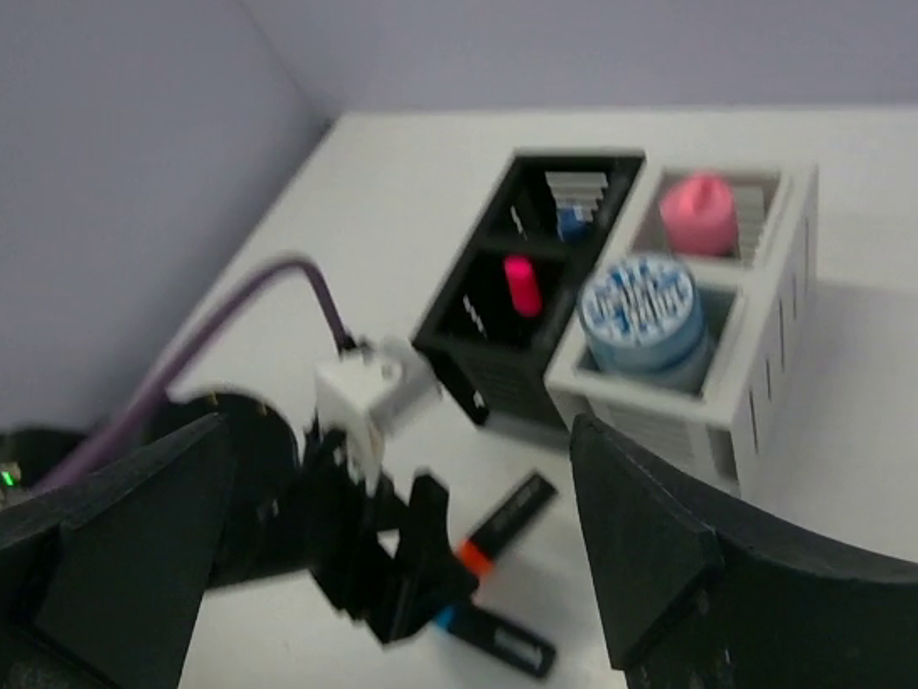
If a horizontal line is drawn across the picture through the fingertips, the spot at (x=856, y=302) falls above it.
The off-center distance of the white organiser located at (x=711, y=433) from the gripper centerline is 7 inches to the right.
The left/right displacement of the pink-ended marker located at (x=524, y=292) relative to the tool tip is 3 inches to the right.
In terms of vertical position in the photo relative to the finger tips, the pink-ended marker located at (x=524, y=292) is further up.
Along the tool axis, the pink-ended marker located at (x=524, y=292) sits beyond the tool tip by 10 inches.
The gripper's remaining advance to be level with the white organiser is 5 inches.
